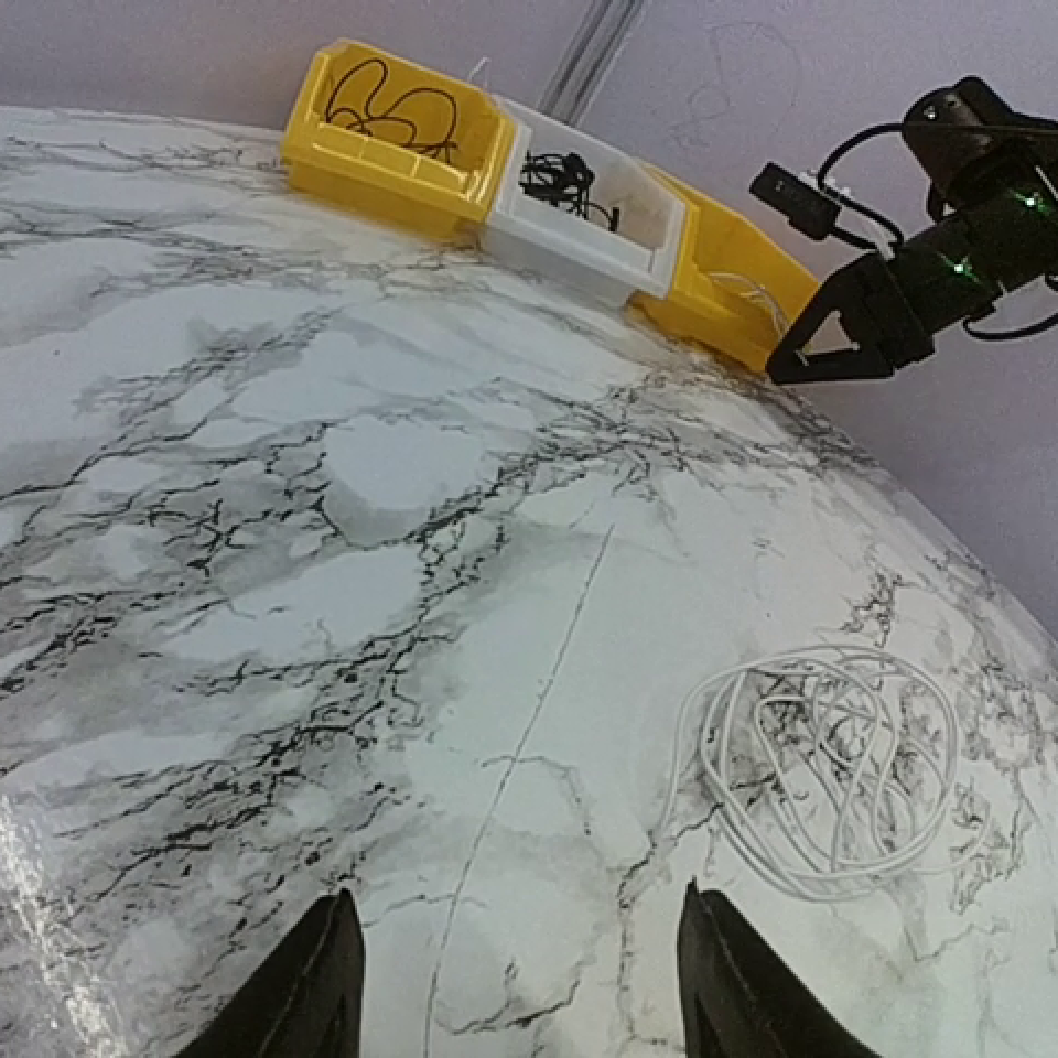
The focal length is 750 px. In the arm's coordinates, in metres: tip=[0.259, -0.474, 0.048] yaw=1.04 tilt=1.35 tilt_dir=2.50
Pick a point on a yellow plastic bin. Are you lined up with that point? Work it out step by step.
Yellow plastic bin: pixel (364, 142)
Where the gripper would land, going straight down: (425, 996)
Offset right in the image ≈ -0.093 m
Offset up in the image ≈ 0.377 m
Image right, in the arm's axes = (cos(yaw), sin(yaw)) = (cos(1.04), sin(1.04)) = (0.506, 0.862)
Image up, in the arm's axes = (-sin(yaw), cos(yaw)) = (-0.862, 0.506)
Move = offset right × image right + offset up × image up = -0.093 × (0.506, 0.862) + 0.377 × (-0.862, 0.506) = (-0.372, 0.111) m
Target = tip + move = (0.259, -0.474) + (-0.372, 0.111) = (-0.113, -0.363) m
Length of the move = √((-0.372)² + 0.111²) = 0.388 m
Lined up (within 0.02 m)? 0.388 ≥ 0.02, so no
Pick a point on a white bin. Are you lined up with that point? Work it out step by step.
White bin: pixel (527, 232)
Where the gripper would land, going straight down: (425, 996)
Offset right in the image ≈ 0.012 m
Offset up in the image ≈ 0.377 m
Image right, in the arm's axes = (cos(yaw), sin(yaw)) = (cos(1.04), sin(1.04)) = (0.506, 0.862)
Image up, in the arm's axes = (-sin(yaw), cos(yaw)) = (-0.862, 0.506)
Move = offset right × image right + offset up × image up = 0.012 × (0.506, 0.862) + 0.377 × (-0.862, 0.506) = (-0.319, 0.201) m
Target = tip + move = (0.259, -0.474) + (-0.319, 0.201) = (-0.060, -0.273) m
Length of the move = √((-0.319)² + 0.201²) = 0.377 m
Lined up (within 0.02 m)? 0.377 ≥ 0.02, so no
